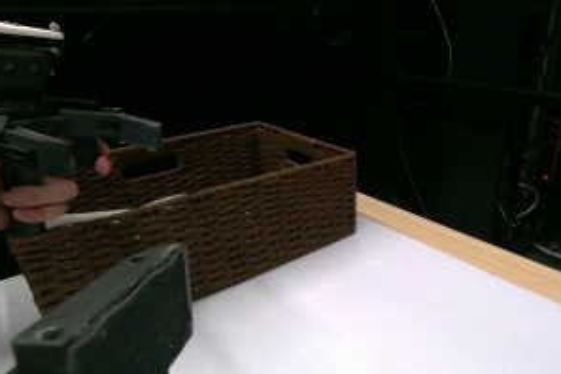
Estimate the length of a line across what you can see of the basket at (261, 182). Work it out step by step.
Actual size: about 37.3 cm
Edge pixels: (12, 252), (355, 184)
Apparent size = sqrt((355 - 12)^2 + (252 - 184)^2) = 350 px
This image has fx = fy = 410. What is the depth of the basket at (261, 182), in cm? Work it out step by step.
Depth = focal length * actual size / apparent size = 410 * 37.3 / 350 = 43.7 cm
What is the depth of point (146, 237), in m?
0.398
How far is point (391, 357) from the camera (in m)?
0.379
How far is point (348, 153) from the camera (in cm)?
54.5
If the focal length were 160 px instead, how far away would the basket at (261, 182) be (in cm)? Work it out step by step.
Depth = focal length * actual size / apparent size = 160 * 37.3 / 350 = 17.1 cm
